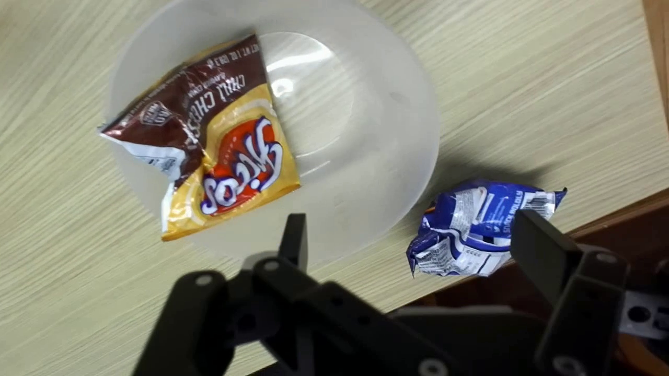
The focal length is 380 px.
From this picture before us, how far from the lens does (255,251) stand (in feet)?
0.972

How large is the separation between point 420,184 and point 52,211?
34.7cm

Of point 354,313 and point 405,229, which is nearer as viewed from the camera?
point 354,313

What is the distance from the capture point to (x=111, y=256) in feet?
1.329

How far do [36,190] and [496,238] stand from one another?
1.382 ft

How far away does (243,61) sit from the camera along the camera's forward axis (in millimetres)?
266

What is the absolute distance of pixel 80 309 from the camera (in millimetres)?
456

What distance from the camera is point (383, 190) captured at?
310mm

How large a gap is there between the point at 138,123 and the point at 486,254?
299 mm

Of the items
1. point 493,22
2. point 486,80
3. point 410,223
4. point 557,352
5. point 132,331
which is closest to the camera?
point 557,352

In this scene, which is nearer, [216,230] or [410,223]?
[216,230]

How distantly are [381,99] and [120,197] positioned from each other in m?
0.259

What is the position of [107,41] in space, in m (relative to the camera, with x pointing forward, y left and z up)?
(0.276, 0.167, 0.103)

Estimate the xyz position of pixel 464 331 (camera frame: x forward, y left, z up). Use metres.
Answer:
(0.087, -0.029, -0.034)

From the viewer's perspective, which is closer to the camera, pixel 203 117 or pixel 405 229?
pixel 203 117

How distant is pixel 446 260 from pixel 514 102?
5.74 inches

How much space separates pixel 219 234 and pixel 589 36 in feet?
1.036

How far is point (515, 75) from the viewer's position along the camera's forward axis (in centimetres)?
30.4

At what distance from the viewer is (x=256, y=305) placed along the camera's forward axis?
107mm

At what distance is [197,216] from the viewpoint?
251 millimetres

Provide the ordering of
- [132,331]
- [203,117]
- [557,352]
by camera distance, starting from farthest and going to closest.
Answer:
[132,331]
[203,117]
[557,352]

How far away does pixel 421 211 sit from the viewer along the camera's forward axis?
0.385 metres

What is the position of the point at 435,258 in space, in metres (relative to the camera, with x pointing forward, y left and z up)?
(0.348, -0.089, -0.068)
